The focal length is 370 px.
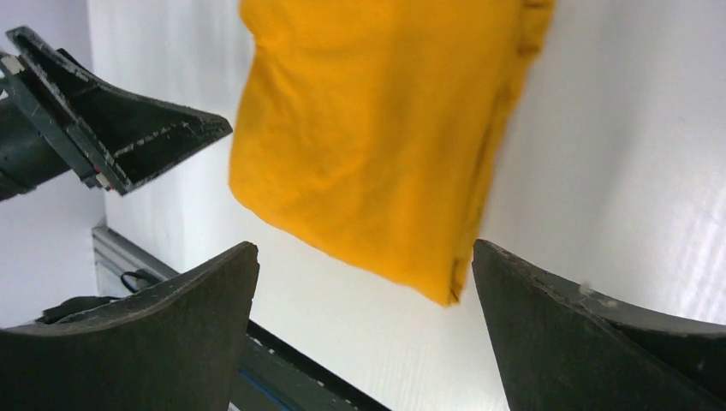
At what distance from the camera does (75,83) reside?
214 millimetres

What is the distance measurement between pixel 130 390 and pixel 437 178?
0.694 feet

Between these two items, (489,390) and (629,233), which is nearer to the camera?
(629,233)

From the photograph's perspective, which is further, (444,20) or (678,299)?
(444,20)

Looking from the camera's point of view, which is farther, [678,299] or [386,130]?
[386,130]

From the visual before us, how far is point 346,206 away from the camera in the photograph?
0.28m

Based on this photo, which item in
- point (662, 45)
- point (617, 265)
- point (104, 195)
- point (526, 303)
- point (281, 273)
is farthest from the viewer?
point (104, 195)

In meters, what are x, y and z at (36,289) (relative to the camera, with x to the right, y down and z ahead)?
(-0.614, 0.154, 0.679)

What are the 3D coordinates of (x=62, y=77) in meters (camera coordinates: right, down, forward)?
(-0.175, -0.075, 0.210)

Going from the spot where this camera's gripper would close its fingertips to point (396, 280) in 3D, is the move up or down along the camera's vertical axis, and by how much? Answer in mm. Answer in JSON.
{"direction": "down", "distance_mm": 38}

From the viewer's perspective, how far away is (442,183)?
25.0 cm

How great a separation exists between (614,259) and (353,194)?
0.17 m

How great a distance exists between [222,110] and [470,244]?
31.2 cm

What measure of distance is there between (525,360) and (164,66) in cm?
52.9

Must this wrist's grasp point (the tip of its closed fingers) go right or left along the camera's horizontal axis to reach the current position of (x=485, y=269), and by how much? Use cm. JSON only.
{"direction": "right", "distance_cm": 4.4}

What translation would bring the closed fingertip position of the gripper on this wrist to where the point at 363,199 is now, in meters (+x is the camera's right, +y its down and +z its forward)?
(-0.001, -0.023, 0.127)

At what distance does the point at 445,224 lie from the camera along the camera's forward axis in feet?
0.83

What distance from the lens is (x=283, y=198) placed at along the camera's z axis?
0.31 m

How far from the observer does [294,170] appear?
0.31 m

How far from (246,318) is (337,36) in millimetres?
225

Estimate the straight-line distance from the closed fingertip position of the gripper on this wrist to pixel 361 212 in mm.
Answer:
129

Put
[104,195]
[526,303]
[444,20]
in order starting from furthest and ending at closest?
[104,195]
[444,20]
[526,303]

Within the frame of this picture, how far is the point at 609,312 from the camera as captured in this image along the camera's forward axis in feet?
0.25

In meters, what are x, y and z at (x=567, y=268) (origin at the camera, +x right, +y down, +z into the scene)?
(0.123, 0.037, 0.224)

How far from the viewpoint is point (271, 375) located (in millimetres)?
428

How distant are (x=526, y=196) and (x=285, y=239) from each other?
0.24 meters

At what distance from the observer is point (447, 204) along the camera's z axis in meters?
0.25
